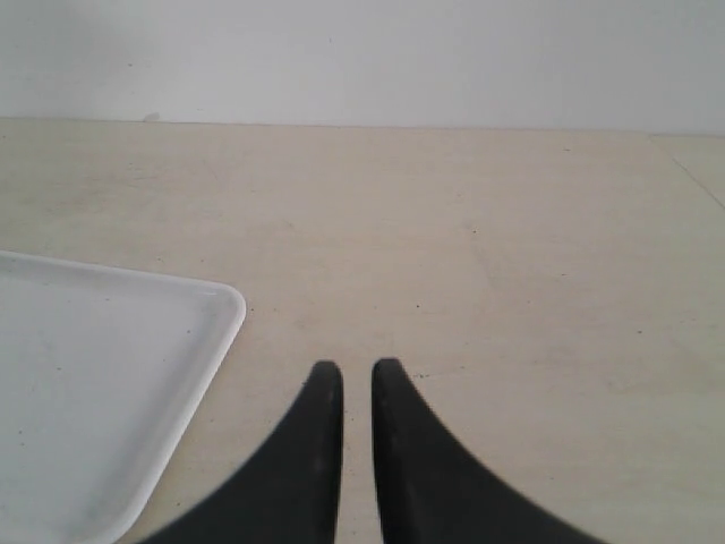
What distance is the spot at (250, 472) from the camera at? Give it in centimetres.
7.6 centimetres
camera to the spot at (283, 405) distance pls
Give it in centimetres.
32.5 centimetres
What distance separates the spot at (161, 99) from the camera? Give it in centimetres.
67.4 centimetres
